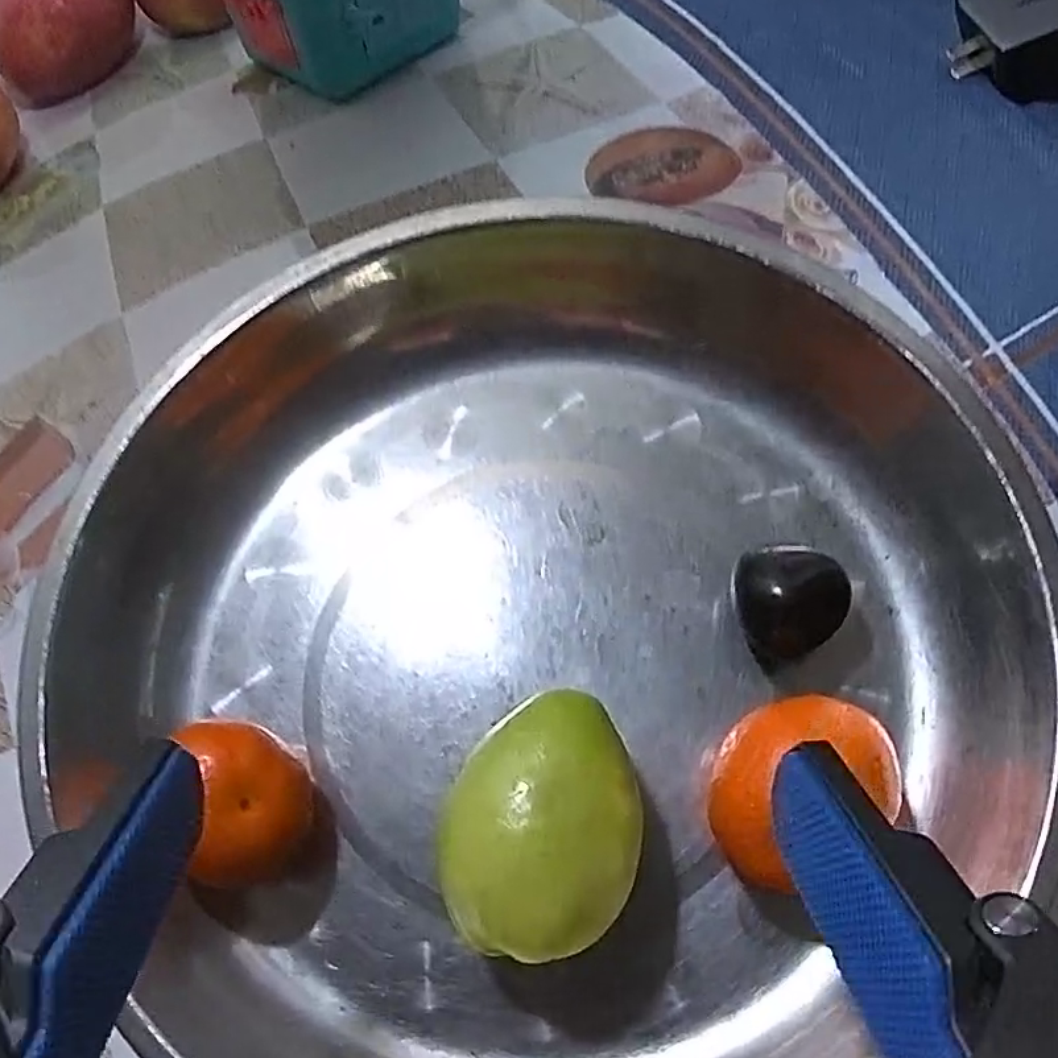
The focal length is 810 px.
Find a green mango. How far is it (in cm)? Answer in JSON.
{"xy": [538, 844], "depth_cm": 13.6}
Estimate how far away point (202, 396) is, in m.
0.193
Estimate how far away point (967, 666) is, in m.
0.160
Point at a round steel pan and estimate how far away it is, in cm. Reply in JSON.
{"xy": [749, 1049], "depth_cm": 14.1}
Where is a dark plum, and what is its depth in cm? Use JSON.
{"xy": [789, 602], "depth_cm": 16.3}
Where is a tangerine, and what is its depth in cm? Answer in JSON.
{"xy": [249, 798], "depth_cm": 15.3}
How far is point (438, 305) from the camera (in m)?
0.207
